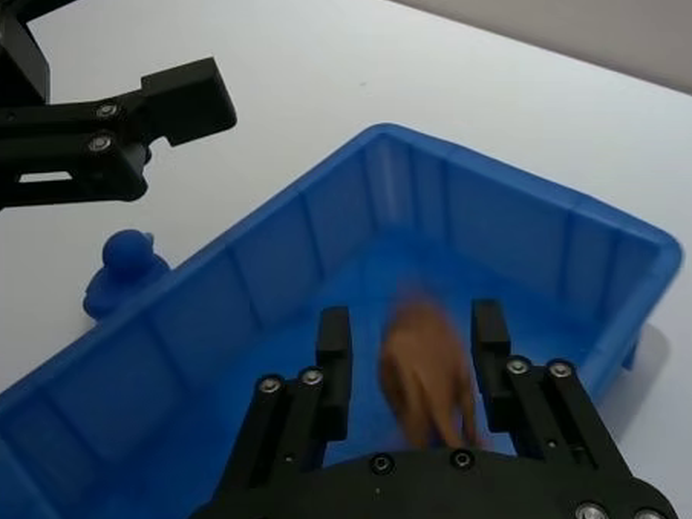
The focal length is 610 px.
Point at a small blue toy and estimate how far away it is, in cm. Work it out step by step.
Position in the image: (123, 270)
Edges: (84, 295), (153, 244)
Size in pixels = √((153 − 84)² + (295 − 244)²) = 86 px
Physical size ≈ 4.7 cm
Distance = focal length × physical size ÷ size in pixels = 610 × 4.7 ÷ 86 = 33.3 cm
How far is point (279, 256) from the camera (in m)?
0.31
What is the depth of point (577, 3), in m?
0.50
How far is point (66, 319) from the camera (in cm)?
35.0
